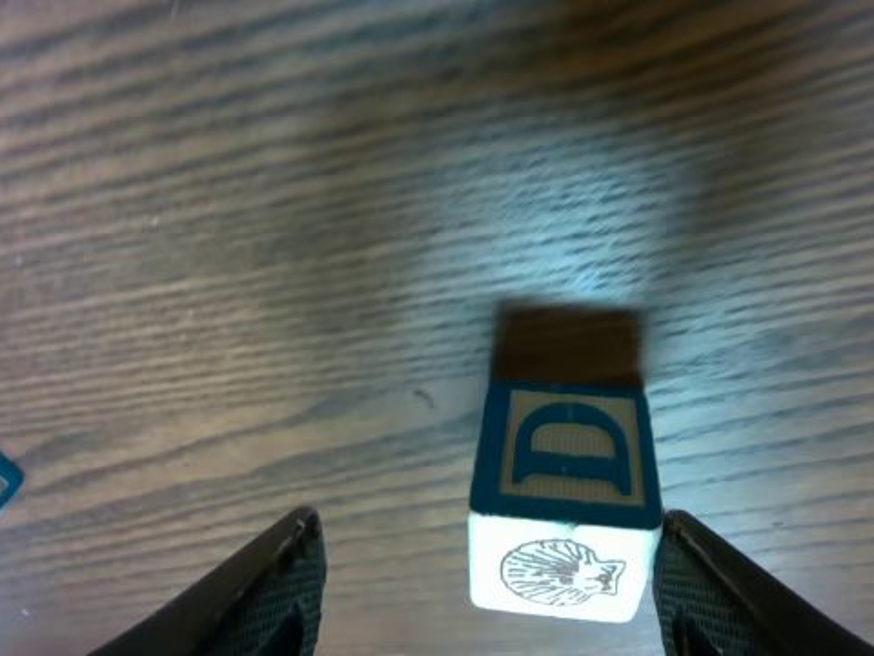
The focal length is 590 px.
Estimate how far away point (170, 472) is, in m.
0.144
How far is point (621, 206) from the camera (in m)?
0.088
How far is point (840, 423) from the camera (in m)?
0.111
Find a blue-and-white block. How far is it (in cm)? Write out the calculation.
Location: (567, 492)
Edges: (556, 617), (577, 386)
Size in pixels = sqrt((577 - 556)^2 + (617 - 386)^2) = 232 px
Real size ≈ 3.9 cm
Distance from the camera = focal length * real size / size in pixels = 590 * 3.9 / 232 = 9.9 cm
